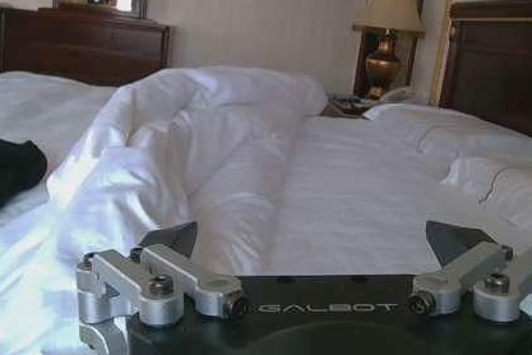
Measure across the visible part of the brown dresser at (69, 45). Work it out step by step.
Real span ≈ 113.6 cm
Opposite edges: (0, 39), (168, 54)
Apparent span = √((168 − 0)² + (54 − 39)²) = 169 px
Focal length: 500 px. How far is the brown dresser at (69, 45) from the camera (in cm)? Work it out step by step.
Depth = focal length × real span / apparent span = 500 × 113.6 / 169 = 336.1 cm
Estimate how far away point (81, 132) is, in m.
1.343
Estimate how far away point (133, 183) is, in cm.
50.0
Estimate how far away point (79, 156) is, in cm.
57.9
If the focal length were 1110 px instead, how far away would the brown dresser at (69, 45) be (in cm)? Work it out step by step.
Depth = focal length × real span / apparent span = 1110 × 113.6 / 169 = 746.1 cm
